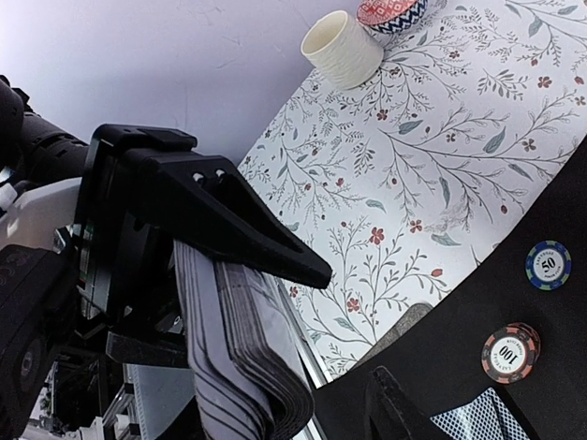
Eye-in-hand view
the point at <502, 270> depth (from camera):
22 centimeters
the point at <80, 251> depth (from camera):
11 centimeters
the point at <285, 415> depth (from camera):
8 centimeters
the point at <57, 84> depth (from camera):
44 centimeters
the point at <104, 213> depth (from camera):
10 centimeters
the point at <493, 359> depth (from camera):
18 centimeters
